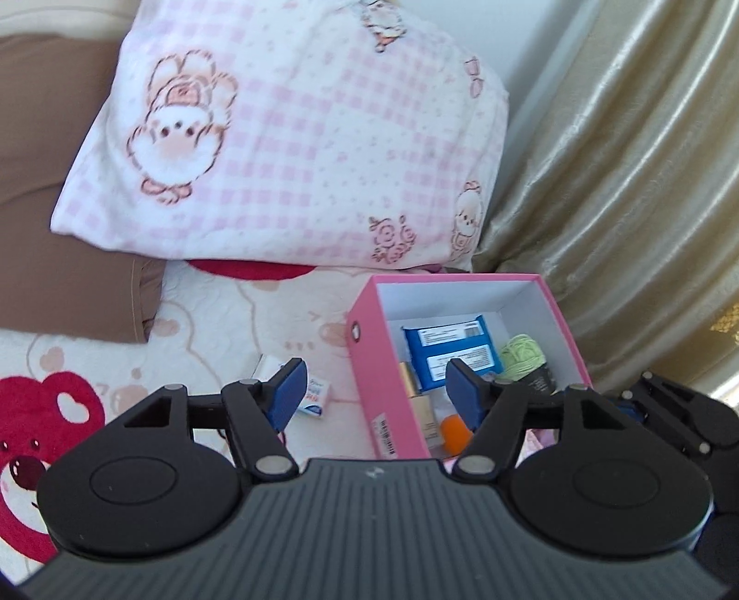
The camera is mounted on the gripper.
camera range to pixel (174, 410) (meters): 0.073
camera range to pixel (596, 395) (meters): 0.080
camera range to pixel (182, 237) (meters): 0.307
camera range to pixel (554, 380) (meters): 0.449
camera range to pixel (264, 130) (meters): 0.326
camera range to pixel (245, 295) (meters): 0.404
